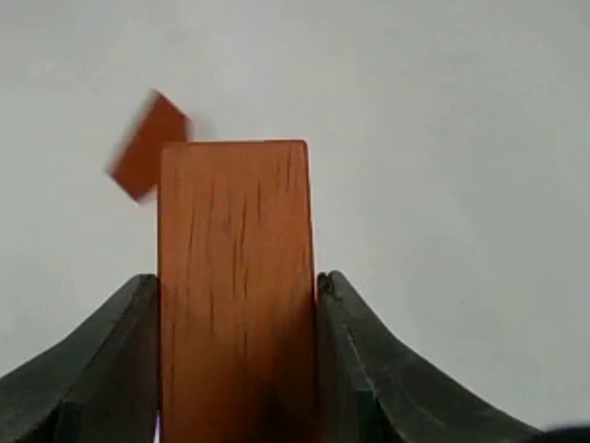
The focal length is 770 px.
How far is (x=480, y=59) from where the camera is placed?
0.49m

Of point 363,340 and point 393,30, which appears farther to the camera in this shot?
point 393,30

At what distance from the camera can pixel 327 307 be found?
12.6 centimetres

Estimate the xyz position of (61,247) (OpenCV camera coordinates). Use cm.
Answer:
(-12.7, 1.4, 41.2)

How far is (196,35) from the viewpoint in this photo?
496mm

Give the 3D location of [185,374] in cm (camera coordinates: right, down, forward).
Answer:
(-2.0, 2.7, 13.9)

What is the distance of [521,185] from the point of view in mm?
445

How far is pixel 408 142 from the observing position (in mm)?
457

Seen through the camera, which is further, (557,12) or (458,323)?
(557,12)

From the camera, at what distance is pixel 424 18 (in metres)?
0.51

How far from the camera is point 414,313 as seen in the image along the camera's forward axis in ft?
1.32

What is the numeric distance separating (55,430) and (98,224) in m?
0.35

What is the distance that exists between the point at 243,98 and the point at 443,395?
397mm

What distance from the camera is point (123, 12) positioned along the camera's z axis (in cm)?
50.4

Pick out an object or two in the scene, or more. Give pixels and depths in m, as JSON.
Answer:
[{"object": "held block", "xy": [237, 241], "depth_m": 0.144}]

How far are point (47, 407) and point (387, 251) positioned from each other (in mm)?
344

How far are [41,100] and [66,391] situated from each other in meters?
0.41
